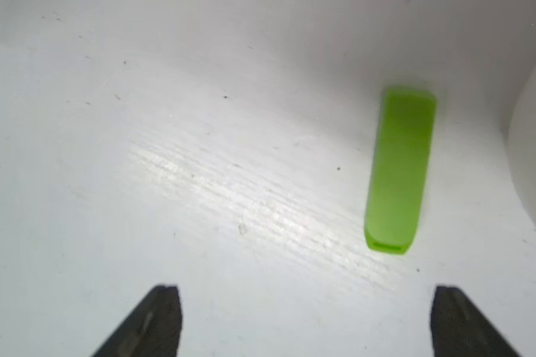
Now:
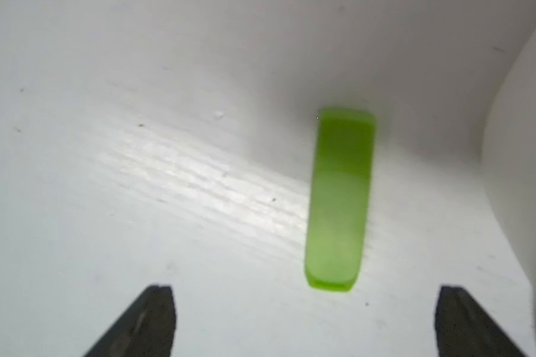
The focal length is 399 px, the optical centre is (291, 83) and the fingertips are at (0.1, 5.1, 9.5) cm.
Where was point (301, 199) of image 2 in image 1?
[363, 168]
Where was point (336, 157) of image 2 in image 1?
[399, 130]
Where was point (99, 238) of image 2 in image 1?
[179, 198]
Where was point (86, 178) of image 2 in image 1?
[173, 143]
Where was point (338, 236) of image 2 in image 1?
[397, 201]
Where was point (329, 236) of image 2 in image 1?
[389, 201]
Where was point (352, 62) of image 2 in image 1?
[415, 46]
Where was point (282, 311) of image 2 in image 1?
[340, 273]
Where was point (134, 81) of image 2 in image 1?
[222, 58]
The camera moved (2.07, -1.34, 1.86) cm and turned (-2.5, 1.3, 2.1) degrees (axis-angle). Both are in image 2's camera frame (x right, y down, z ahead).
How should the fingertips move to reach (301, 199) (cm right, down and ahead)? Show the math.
Same point in image 1: (363, 168)
Lens distortion: small
Without the rotation = (363, 168) rotated by (2.5, -1.3, -2.1) degrees = (356, 147)
Shift in x = 356 - 301 = 55 px
Pixels from centre = 356 - 291 = 65 px
Depth = (focal length * move right - pixels from centre * move ahead) / shift = (399 * 2.07 - 65 * 1.86) / 55 = (825.93 - 120.9) / 55 = 705.03 / 55 = 12.8 cm
Right of the camera: about 0.3 cm
Down from the camera: about 3.5 cm
From the fingertips = (right, down, depth) - fingertips = (0.3, 3.5, 12.8) - (0.1, 5.1, 9.5) = (0.2, -1.6, 3.3) cm
Between the fingers? no
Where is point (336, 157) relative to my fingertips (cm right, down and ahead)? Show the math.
Same point in image 1: (399, 130)
Lens distortion: small
Without the rotation = (399, 130) rotated by (2.5, -1.3, -2.1) degrees = (390, 108)
Shift in x = 390 - 336 = 54 px
Pixels from centre = 390 - 291 = 99 px
Depth = (focal length * move right - pixels from centre * move ahead) / shift = (399 * 2.07 - 99 * 1.86) / 54 = (825.93 - 184.14) / 54 = 641.79 / 54 = 11.9 cm
Right of the camera = (x - centre x) * depth / focal length = (336 - 291) * 11.9 / 399 = 1.3 cm
Down from the camera = (y - centre y) * depth / focal length = (157 - 83) * 11.9 / 399 = 2.2 cm
From the fingertips = (right, down, depth) - fingertips = (1.3, 2.2, 11.9) - (0.1, 5.1, 9.5) = (1.2, -2.9, 2.4) cm
Between the fingers? no
